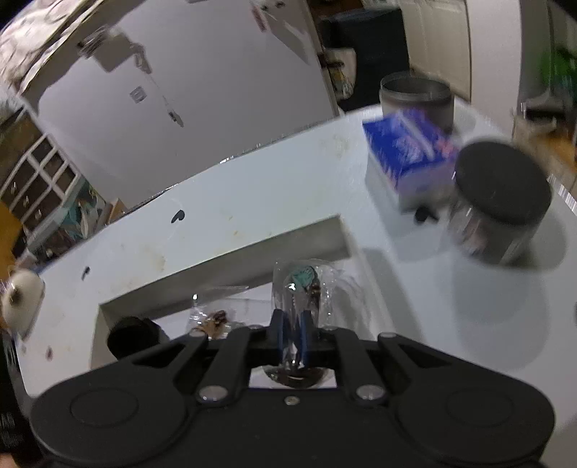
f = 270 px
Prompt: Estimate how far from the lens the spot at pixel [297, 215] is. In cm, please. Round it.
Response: around 32 cm

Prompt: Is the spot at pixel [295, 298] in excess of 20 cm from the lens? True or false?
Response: false

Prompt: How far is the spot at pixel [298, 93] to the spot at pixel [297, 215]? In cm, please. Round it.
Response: around 83 cm

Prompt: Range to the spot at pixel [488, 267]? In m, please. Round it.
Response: around 0.21 m

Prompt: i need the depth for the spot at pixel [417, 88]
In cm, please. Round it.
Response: around 32 cm

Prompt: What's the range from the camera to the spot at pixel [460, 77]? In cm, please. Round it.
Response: around 131 cm

